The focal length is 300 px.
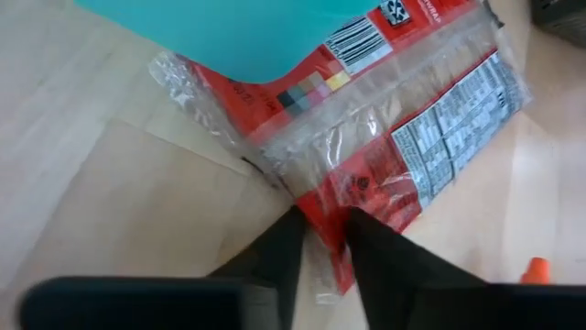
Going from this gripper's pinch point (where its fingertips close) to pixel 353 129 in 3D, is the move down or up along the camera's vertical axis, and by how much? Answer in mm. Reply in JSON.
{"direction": "up", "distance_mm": 31}

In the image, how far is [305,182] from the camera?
8.4cm

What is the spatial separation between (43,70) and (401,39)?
0.104m

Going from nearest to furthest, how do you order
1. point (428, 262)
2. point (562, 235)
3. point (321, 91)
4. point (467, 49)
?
1. point (428, 262)
2. point (321, 91)
3. point (467, 49)
4. point (562, 235)

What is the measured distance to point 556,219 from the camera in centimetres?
14.0

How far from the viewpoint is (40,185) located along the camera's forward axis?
0.063 m

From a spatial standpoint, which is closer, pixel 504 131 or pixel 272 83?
pixel 272 83

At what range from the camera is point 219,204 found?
7.4 cm

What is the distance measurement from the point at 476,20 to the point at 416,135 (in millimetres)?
64

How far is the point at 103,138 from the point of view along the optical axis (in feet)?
0.223

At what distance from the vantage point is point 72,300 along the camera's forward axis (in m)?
0.036

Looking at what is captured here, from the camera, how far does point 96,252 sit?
2.47 inches

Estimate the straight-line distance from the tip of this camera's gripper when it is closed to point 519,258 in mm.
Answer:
88

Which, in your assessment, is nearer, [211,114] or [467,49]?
[211,114]

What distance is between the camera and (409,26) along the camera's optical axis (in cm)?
10.6

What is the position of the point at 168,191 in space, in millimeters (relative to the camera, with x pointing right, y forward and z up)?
(-30, 70, -5)

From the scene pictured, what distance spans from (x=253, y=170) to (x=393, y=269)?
4.2 centimetres

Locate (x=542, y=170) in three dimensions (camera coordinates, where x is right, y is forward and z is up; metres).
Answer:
(0.117, 0.139, -0.001)

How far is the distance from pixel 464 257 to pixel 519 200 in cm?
4.4

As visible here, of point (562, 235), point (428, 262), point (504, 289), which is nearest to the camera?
point (504, 289)

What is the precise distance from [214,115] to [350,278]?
0.061 metres

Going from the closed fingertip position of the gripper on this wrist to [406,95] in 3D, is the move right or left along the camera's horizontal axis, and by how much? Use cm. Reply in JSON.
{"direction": "right", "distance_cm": 2.8}

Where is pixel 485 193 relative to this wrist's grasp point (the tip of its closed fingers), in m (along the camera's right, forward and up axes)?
(0.067, 0.009, 0.009)

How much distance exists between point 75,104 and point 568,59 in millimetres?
230

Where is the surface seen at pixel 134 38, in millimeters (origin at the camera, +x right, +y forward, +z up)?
(-40, 72, 32)

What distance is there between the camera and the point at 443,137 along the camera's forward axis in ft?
0.347

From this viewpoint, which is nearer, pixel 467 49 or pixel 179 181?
pixel 179 181
